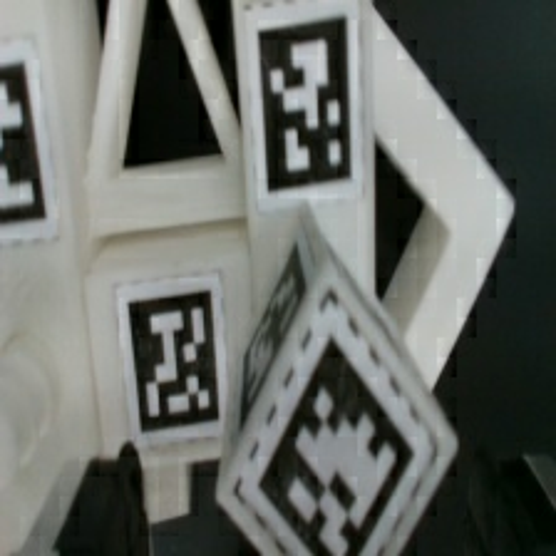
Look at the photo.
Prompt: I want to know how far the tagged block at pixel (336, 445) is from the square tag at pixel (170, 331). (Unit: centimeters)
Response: 4.7cm or so.

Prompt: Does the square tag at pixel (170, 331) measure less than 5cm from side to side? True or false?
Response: true

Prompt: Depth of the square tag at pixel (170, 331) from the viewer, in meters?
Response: That's 0.097m.

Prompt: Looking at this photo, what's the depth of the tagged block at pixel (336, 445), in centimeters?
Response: Somewhere near 6.9cm.

